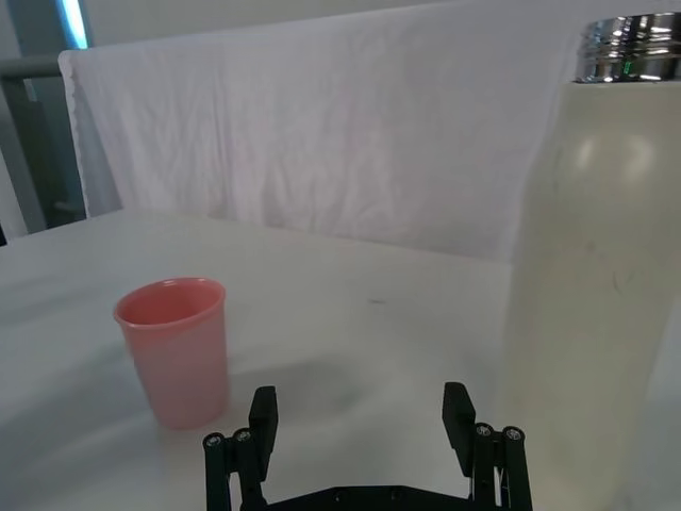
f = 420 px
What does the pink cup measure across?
From the image, the width of the pink cup is estimated at 5.6cm.
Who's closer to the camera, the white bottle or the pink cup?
Out of the white bottle and the pink cup, closest to the camera is the white bottle.
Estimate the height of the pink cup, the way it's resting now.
In this pose, the height of the pink cup is 8.4cm.
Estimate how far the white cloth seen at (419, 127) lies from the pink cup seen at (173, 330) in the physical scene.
distance from the pink cup seen at (173, 330) to the white cloth seen at (419, 127) is roughly 45.1cm
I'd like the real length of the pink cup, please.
In the real world, the longest dimension of the pink cup is about 9.9cm.
